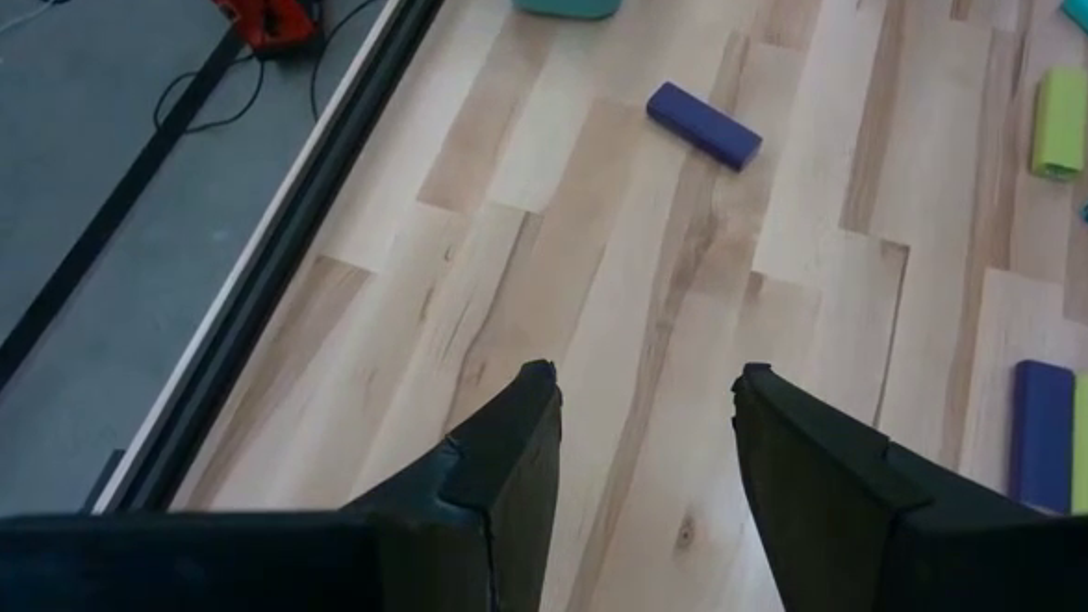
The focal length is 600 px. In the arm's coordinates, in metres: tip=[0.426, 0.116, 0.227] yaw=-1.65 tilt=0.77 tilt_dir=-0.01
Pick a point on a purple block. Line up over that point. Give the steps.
Purple block: at (703, 125)
Spot straight below the gripper: (645, 496)
Offset right in the picture ≈ 0.043 m
Offset up in the picture ≈ 0.223 m
Picture right, in the arm's axes = (cos(yaw), sin(yaw)) = (cos(-1.65), sin(-1.65)) = (-0.079, -0.997)
Picture up, in the arm's axes = (-sin(yaw), cos(yaw)) = (0.997, -0.079)
Move = offset right × picture right + offset up × picture up = 0.043 × (-0.079, -0.997) + 0.223 × (0.997, -0.079) = (0.219, -0.060) m
Goal = tip + move = (0.426, 0.116) + (0.219, -0.060) = (0.645, 0.056) m
Distance to move = √(0.219² + (-0.060)²) = 0.227 m
Lined up before the move (within 0.02 m)? 0.227 ≥ 0.02, so no
